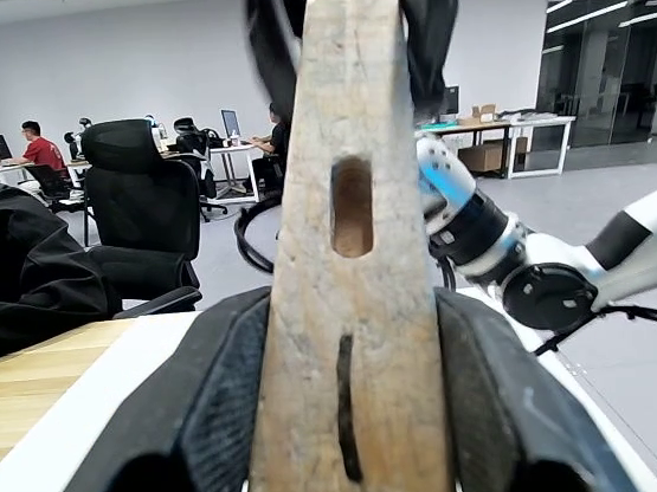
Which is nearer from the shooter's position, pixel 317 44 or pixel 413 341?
pixel 413 341

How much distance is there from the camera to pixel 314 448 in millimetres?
69

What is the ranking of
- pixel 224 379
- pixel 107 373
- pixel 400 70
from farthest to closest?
pixel 107 373, pixel 400 70, pixel 224 379

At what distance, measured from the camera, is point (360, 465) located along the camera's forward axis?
68mm

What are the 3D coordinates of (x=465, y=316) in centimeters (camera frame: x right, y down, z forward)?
(2.8, 1.4, 7.1)

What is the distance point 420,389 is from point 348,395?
0.048 ft

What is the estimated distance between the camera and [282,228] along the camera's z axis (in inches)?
3.60

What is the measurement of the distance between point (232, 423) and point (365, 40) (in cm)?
11.6

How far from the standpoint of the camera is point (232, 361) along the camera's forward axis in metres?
0.066

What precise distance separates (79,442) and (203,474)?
49.6 cm

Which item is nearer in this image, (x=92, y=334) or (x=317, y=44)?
(x=317, y=44)

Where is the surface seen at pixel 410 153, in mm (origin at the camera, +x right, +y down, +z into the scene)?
(22, -25, 98)

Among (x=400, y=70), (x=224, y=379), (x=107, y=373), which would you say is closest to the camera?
(x=224, y=379)

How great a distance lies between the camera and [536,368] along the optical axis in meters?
0.058

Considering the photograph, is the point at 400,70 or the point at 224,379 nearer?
the point at 224,379

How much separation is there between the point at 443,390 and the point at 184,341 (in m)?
0.052

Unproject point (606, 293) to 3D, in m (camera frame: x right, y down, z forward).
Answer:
(0.229, 0.039, 0.286)

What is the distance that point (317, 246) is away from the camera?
88 millimetres

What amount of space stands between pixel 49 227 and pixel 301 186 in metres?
0.847

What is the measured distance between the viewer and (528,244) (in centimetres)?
30.3

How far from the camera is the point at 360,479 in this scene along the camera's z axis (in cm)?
6.8

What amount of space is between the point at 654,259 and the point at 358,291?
0.311 meters

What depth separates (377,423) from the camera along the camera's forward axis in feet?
0.227
